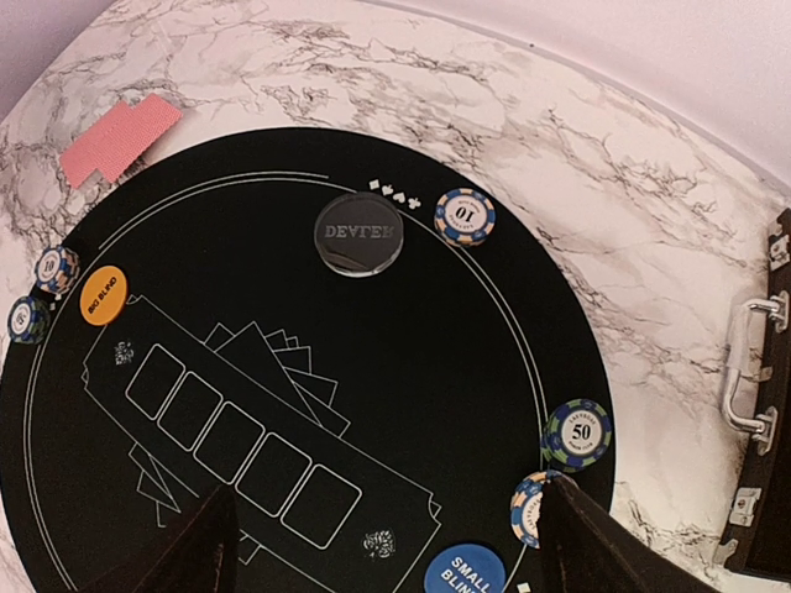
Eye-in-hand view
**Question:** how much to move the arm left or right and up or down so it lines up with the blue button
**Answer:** 46 mm to the right / 151 mm down

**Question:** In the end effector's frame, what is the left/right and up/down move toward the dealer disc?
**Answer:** 18 mm to the left / 1 mm up

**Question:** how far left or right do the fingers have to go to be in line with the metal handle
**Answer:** 248 mm to the right

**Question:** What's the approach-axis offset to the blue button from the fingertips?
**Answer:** approximately 57 mm

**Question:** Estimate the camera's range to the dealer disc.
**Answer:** approximately 282 mm

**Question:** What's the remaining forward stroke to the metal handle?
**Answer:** approximately 111 mm

